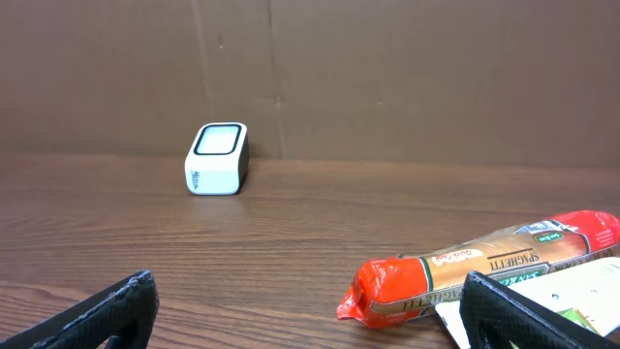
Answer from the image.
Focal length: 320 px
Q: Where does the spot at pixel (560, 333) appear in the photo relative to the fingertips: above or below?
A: below
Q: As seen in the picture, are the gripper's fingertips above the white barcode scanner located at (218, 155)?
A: no
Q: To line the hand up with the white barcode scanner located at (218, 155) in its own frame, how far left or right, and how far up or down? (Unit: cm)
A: 14.8 left, then 11.6 down
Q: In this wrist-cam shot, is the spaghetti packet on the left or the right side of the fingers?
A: right
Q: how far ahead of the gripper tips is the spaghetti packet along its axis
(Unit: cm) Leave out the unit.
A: 12.9
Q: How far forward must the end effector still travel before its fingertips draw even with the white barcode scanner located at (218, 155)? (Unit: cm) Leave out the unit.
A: 40.8
